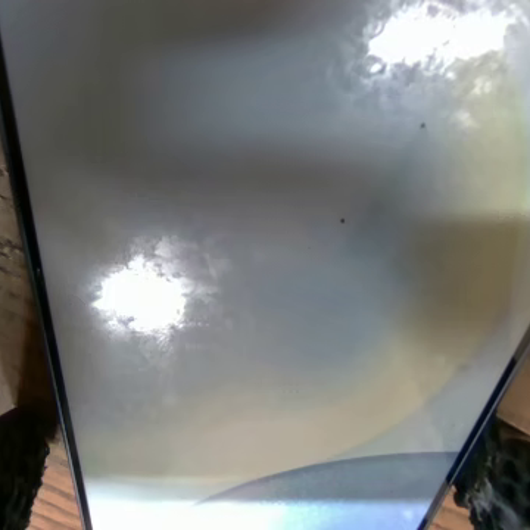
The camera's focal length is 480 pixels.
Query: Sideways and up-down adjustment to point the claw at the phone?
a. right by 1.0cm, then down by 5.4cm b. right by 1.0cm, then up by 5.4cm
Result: b
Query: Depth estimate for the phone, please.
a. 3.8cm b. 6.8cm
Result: b
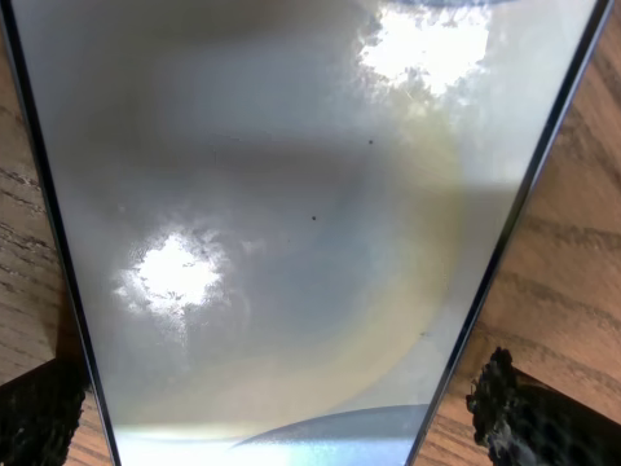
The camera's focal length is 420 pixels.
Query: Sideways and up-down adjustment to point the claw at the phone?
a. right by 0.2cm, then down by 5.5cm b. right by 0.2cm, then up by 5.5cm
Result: b
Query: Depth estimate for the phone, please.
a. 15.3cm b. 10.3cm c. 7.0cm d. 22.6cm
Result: c
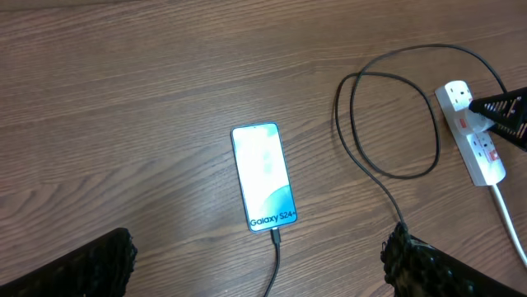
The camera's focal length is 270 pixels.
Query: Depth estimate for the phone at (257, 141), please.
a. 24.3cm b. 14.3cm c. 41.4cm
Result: c
